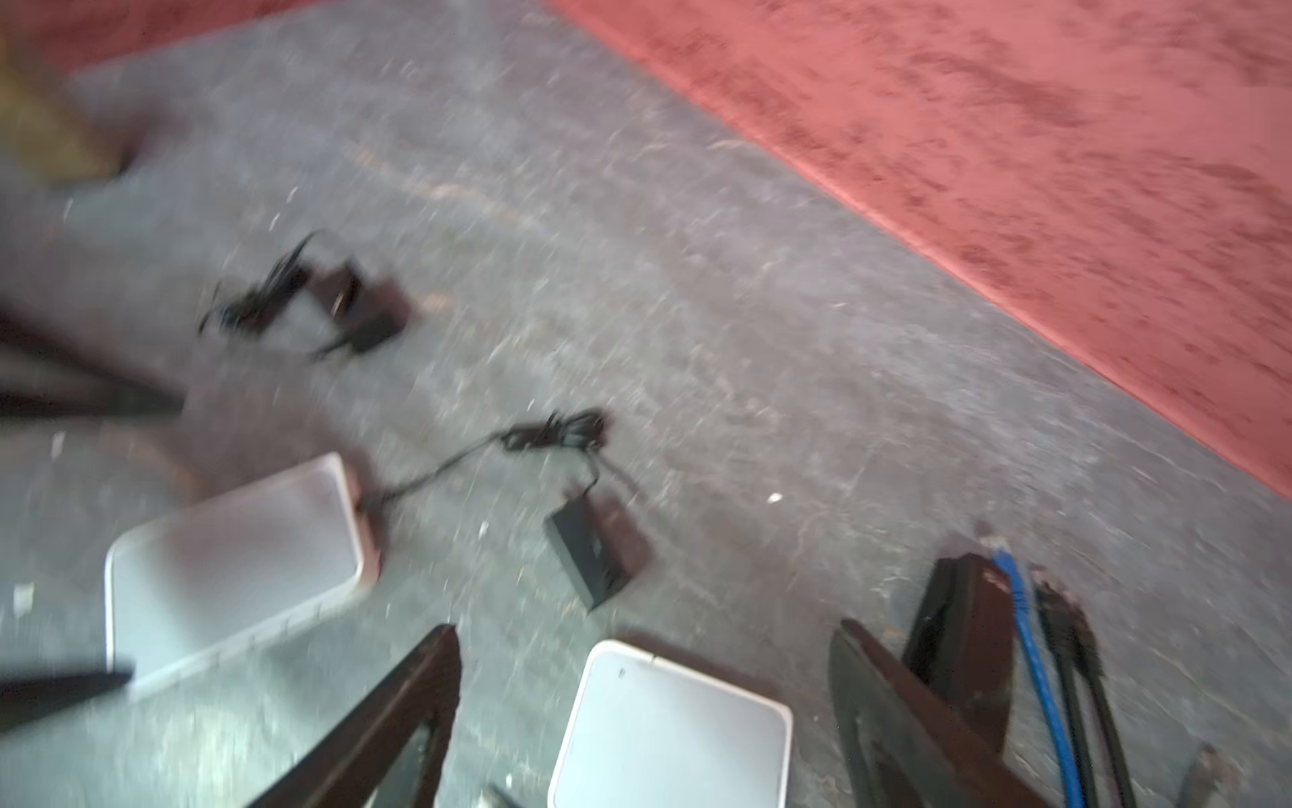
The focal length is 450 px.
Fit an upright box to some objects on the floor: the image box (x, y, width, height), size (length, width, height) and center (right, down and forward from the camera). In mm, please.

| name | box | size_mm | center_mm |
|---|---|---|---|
| black power adapter | [199, 231, 216, 128] | [118, 74, 30] | [-215, -65, 298] |

